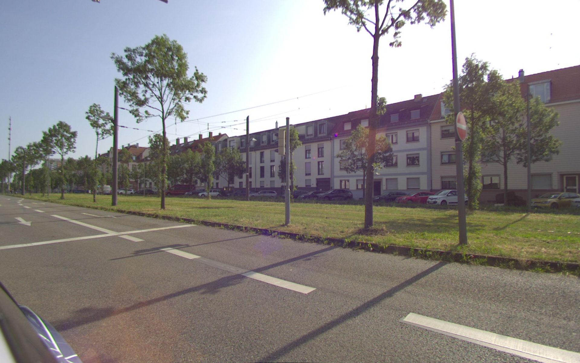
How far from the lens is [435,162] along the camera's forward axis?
36821mm

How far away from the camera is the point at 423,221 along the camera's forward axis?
11575mm

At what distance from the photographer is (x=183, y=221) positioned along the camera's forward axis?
12440mm

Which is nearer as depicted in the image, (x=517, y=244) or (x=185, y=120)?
(x=517, y=244)

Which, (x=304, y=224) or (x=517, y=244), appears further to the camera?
(x=304, y=224)

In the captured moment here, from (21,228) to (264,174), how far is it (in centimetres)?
4718

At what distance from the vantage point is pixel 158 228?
419 inches

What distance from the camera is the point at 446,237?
7.33 m

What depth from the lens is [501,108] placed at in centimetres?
1554

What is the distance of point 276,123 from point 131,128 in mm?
43372

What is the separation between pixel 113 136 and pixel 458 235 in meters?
22.2

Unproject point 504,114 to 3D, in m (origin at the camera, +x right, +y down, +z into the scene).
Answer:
(11.17, -3.25, 15.38)

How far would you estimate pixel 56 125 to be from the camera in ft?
114

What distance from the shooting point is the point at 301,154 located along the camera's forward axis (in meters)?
51.7

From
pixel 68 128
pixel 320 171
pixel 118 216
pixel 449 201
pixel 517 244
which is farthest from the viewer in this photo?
pixel 320 171

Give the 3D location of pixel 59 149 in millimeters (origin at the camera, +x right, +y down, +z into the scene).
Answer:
(-25664, -3398, 34311)

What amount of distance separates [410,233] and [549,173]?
3148 cm

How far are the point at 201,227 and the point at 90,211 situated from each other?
12540mm

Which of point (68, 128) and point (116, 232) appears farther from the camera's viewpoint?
point (68, 128)

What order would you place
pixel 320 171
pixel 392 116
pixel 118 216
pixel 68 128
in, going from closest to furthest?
pixel 118 216 → pixel 68 128 → pixel 392 116 → pixel 320 171

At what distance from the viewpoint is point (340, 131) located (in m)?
47.5

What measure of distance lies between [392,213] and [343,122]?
3306 centimetres

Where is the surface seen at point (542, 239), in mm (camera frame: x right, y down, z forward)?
(6220, 1374, 7291)
